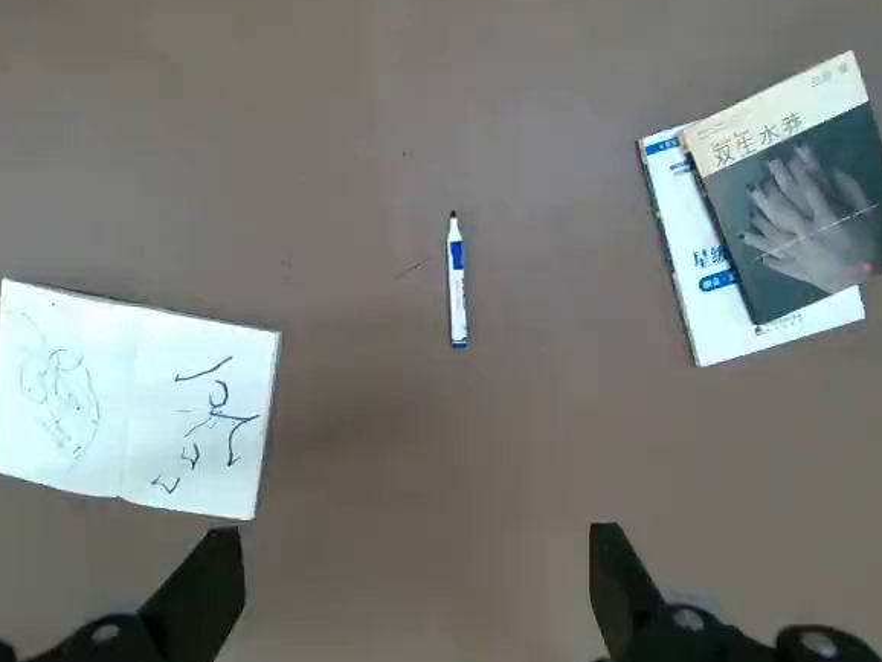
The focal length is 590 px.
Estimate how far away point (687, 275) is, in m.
0.59
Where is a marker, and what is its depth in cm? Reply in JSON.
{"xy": [453, 246], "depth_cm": 59.0}
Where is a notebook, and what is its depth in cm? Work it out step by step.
Pixel: (138, 403)
Opposite edges: (110, 496), (145, 307)
Size in the image = sqrt((145 - 110)**2 + (496 - 307)**2) = 192 px
Real size ~ 21.2 cm
Depth = focal length * real size / size in the image = 590 * 21.2 / 192 = 65.1 cm
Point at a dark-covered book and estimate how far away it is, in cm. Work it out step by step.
Pixel: (792, 165)
Opposite edges: (766, 90), (842, 289)
Size in the image = sqrt((842 - 766)**2 + (289 - 90)**2) = 213 px
Real size ~ 20.8 cm
Depth = focal length * real size / size in the image = 590 * 20.8 / 213 = 57.6 cm
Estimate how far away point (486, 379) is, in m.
0.62
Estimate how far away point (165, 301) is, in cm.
61.1
